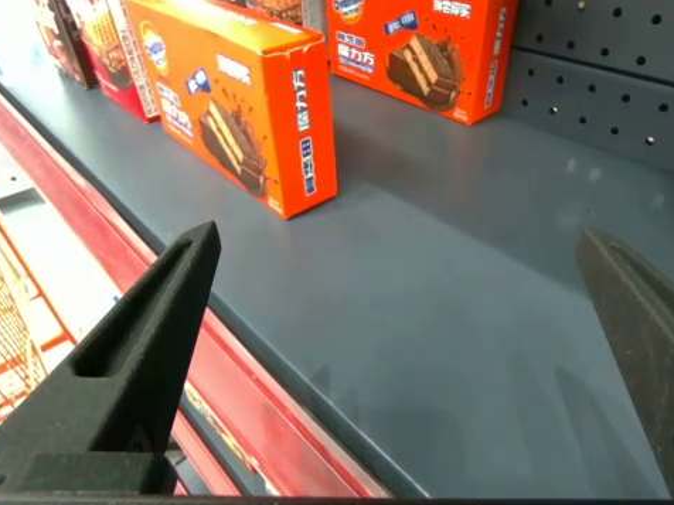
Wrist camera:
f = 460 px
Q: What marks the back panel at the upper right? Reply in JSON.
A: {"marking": "rows of small round holes"}
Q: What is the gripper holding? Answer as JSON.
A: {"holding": null}
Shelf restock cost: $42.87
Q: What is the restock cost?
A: $42.87
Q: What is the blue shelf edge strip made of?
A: The strip is red, not blue.
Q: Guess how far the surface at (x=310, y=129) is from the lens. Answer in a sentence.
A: In camera coordinates, the surface at (x=310, y=129) has a depth of 27.7 cm.
